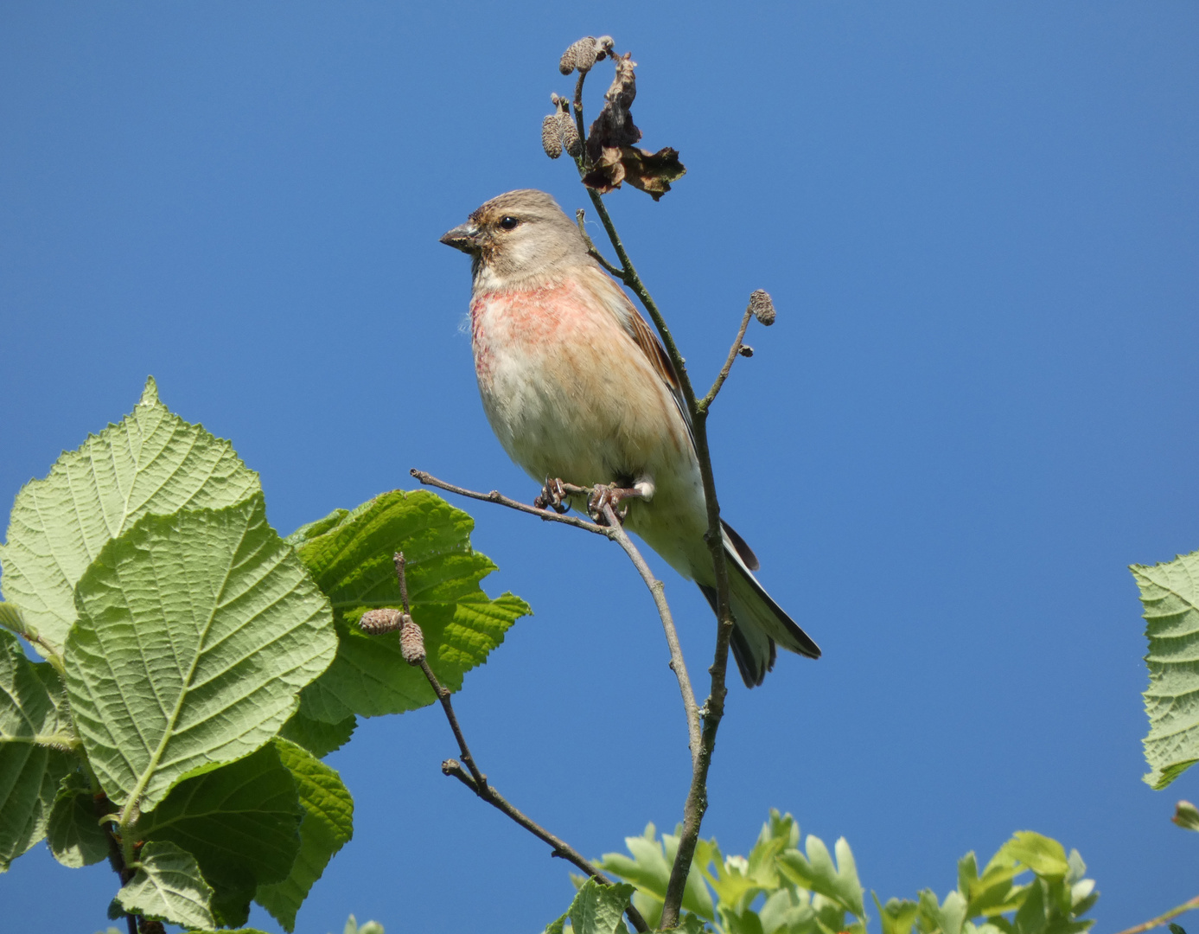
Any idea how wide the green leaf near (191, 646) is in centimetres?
~5.4 cm

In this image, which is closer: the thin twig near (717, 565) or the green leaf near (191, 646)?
The green leaf

